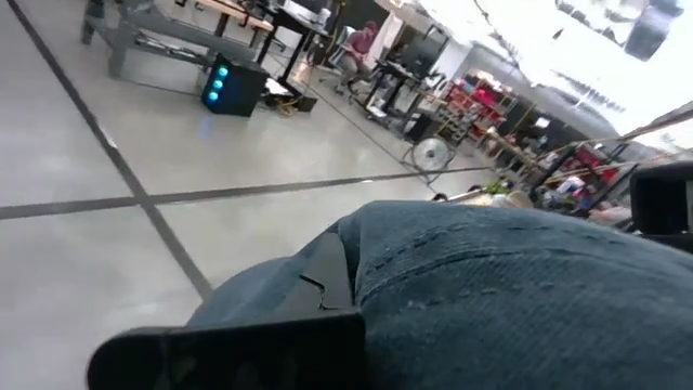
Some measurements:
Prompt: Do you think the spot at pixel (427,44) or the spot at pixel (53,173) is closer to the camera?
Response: The closer one is the spot at pixel (53,173).

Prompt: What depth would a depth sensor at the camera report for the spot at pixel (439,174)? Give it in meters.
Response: Depth: 5.05m.

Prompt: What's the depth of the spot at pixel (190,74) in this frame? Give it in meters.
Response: 3.42m, roughly.

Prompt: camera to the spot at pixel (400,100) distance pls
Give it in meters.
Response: Around 5.83m.

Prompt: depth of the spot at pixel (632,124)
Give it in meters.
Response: I'd estimate 4.45m.

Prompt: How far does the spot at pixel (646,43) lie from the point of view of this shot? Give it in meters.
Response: 3.82m or so.

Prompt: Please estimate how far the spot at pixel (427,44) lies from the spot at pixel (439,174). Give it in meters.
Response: I get 2.02m.

